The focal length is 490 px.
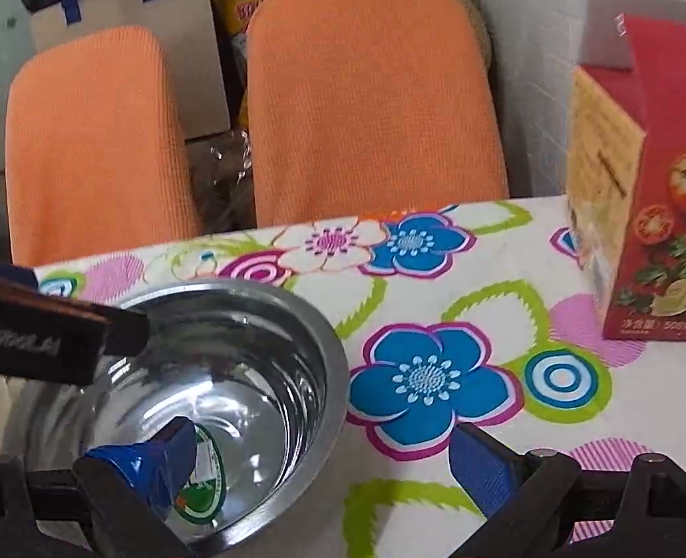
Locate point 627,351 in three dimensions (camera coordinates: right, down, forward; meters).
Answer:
(0.142, 0.034, 0.217)

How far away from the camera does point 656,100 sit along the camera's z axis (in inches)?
6.34

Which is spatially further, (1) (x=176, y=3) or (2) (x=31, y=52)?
(2) (x=31, y=52)

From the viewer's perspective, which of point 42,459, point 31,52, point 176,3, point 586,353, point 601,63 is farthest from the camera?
point 31,52

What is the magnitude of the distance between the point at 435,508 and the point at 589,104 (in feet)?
0.70

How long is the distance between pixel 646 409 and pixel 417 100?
1.986ft

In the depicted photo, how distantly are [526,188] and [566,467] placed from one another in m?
0.95

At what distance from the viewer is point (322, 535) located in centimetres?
16.7

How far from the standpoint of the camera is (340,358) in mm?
178

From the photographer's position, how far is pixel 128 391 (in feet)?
0.68

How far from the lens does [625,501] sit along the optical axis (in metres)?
0.07

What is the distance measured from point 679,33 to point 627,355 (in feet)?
0.51

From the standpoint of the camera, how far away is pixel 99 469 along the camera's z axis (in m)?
0.08

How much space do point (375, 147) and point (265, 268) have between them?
0.47m

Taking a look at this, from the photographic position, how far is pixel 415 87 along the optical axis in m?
0.69

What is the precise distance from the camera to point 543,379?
0.21 meters

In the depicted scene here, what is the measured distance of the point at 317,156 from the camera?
2.381 ft

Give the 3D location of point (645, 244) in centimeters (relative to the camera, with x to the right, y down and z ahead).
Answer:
(13.2, -1.7, 18.9)

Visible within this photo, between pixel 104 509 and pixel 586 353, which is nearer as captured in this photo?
pixel 104 509

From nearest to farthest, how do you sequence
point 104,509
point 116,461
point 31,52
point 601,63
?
point 104,509, point 116,461, point 601,63, point 31,52

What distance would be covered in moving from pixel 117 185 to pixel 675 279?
2.416ft

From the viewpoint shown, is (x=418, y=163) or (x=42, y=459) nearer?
(x=42, y=459)

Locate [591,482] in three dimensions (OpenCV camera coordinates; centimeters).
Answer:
(4.9, 3.9, 8.3)
